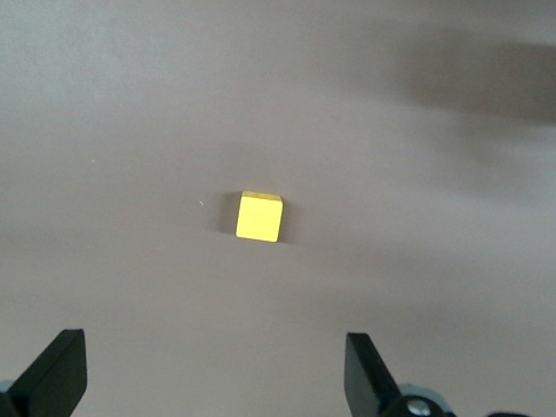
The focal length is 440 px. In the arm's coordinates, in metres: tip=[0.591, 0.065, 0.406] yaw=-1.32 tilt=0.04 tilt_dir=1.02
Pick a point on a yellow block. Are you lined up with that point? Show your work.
Yellow block: at (260, 212)
Going straight down, the gripper lands at: (245, 206)
Error right in the picture ≈ 0.018 m
Error up in the picture ≈ -0.007 m
Picture right, in the arm's axes = (cos(yaw), sin(yaw)) = (cos(-1.32), sin(-1.32)) = (0.248, -0.969)
Picture up, in the arm's axes = (-sin(yaw), cos(yaw)) = (0.969, 0.248)
Move = error right × picture right + error up × picture up = 0.018 × (0.248, -0.969) + (-0.007) × (0.969, 0.248) = (-0.002, -0.019) m
Goal = tip + move = (0.591, 0.065) + (-0.002, -0.019) = (0.589, 0.046) m
Distance to move = √((-0.002)² + (-0.019)²) = 0.019 m
Lined up (within 0.02 m)? 0.019 < 0.02, so yes
